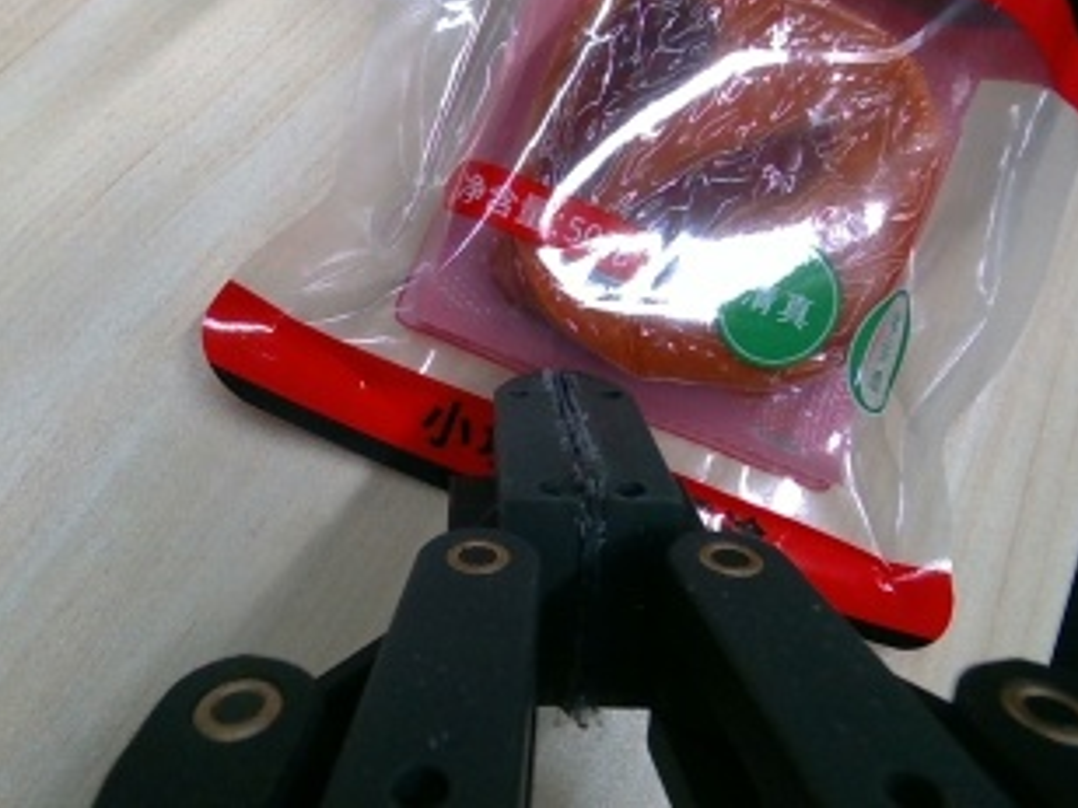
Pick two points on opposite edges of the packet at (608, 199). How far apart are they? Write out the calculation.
True span ≈ 12.7 cm
Edges: (350, 124), (1022, 319)
Span in the image = √((1022 - 350)² + (319 - 124)²) = 700 px
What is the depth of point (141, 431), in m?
0.11
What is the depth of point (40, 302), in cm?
10.9
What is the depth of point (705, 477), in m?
0.10
